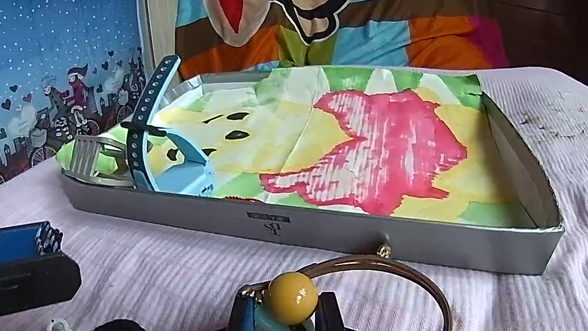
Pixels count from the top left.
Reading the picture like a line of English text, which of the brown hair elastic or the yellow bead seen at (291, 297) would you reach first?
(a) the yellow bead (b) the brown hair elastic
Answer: (a)
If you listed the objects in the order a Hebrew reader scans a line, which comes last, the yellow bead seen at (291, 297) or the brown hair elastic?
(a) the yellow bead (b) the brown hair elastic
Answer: (a)
